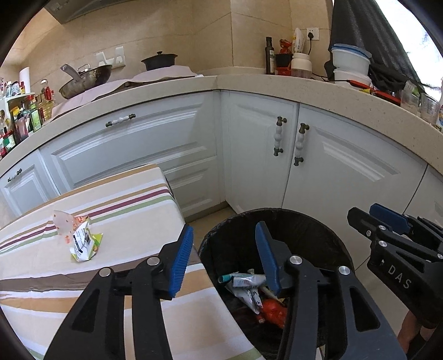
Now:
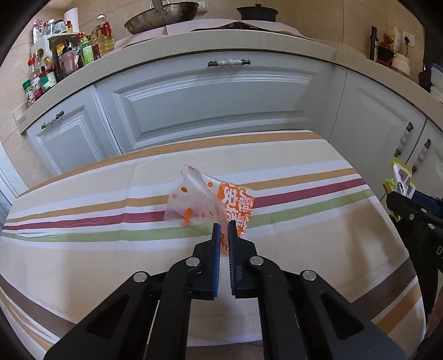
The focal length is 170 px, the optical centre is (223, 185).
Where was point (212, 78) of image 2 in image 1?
[112, 134]
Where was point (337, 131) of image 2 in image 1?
[232, 150]
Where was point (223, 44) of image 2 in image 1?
[114, 106]
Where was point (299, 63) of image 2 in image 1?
[180, 101]
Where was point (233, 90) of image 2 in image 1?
[130, 140]
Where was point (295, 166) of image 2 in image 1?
[121, 191]
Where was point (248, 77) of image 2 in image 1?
[139, 127]
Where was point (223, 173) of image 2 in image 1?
[85, 202]
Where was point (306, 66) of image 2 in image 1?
[188, 102]
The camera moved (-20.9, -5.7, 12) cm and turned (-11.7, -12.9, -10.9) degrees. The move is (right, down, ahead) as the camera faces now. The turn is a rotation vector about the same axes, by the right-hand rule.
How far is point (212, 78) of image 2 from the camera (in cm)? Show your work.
Match in image 1: (112, 134)
Lens distortion: too large to triangulate
Estimated depth ≈ 40.9 cm
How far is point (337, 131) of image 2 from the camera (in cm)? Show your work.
Match in image 1: (232, 150)
Lens distortion: too large to triangulate
Estimated depth ≈ 53.6 cm
